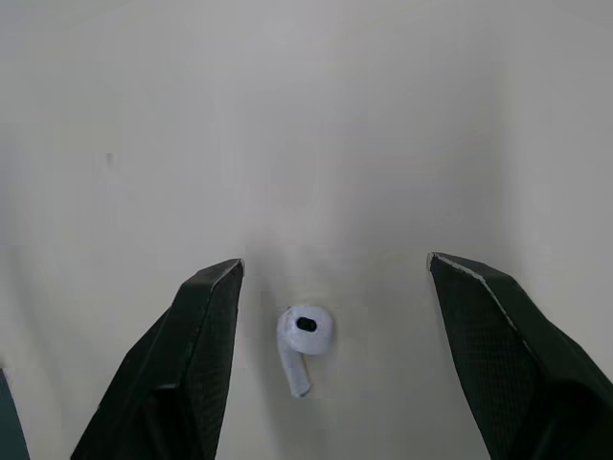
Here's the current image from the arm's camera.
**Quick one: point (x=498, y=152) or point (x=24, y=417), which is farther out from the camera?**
Point (x=24, y=417).

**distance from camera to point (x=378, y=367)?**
0.119 m.

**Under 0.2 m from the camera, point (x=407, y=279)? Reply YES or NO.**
YES.

